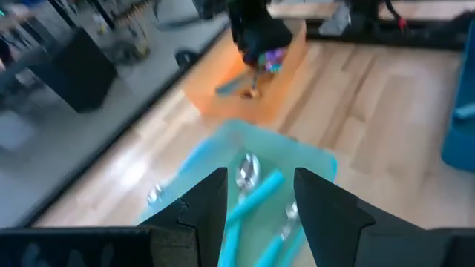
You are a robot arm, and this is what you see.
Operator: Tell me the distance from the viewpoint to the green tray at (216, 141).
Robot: about 0.403 meters
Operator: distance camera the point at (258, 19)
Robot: about 0.331 meters
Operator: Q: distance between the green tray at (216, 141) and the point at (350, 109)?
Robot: about 0.238 meters
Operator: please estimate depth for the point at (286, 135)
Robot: about 0.418 meters
